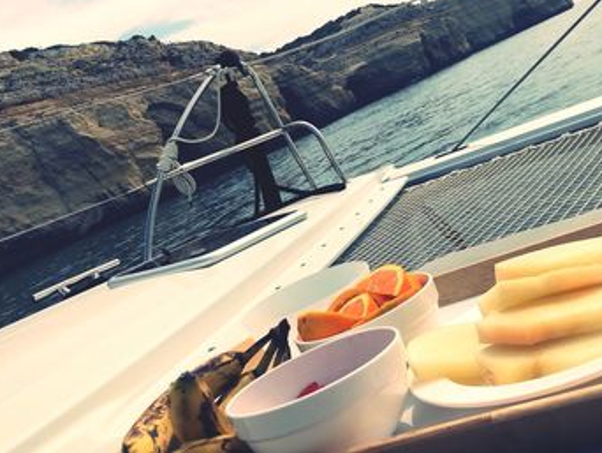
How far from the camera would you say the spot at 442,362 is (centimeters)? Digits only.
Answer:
74.9
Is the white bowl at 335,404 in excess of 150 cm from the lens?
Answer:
no
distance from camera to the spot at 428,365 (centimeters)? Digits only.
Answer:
74.8
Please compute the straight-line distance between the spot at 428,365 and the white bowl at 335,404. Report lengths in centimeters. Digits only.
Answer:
7.5
